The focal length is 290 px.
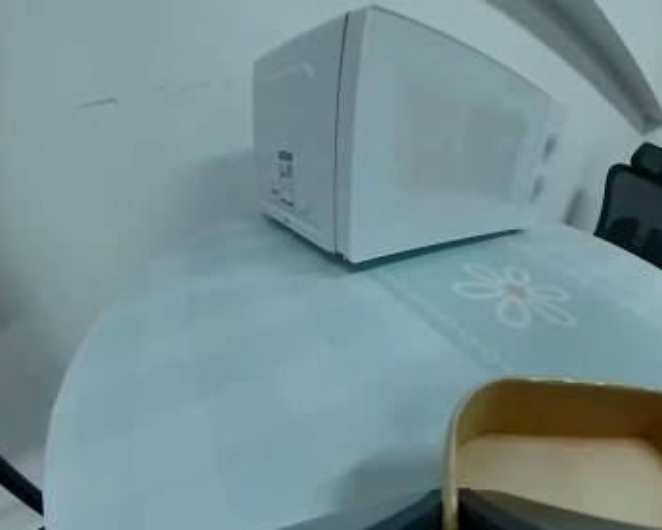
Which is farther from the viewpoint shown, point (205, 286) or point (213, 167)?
point (213, 167)

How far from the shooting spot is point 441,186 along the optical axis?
340mm

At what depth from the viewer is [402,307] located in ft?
0.888

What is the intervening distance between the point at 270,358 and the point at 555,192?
142.6 centimetres

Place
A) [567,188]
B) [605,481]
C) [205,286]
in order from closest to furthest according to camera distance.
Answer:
[605,481]
[205,286]
[567,188]

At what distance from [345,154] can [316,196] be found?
74mm

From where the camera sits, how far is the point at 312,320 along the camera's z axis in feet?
0.849

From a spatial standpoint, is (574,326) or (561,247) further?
(561,247)

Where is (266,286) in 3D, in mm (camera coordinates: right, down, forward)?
(-67, 21, 320)

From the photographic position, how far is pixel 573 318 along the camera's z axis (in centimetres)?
23.7

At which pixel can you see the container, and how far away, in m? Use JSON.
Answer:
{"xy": [594, 477], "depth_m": 0.081}

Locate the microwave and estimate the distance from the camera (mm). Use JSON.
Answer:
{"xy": [400, 142], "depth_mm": 292}

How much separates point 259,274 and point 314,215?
92 mm

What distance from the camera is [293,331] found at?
24.5 centimetres

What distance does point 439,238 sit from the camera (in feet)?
1.229

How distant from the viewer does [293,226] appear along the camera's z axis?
42.4 cm

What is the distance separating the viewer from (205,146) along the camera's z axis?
58.0cm

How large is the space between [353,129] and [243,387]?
0.227m

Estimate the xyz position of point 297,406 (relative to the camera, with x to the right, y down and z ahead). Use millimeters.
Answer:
(-25, 86, 174)
